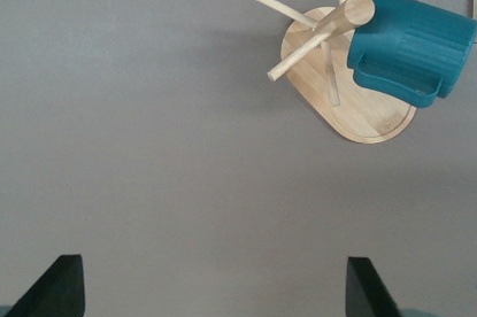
To be in line with the teal cup at (412,47), the fingertips should slide 152 millimeters right.
Relative to the camera, the teal cup at (412,47) sits at a depth of 373 millimeters.
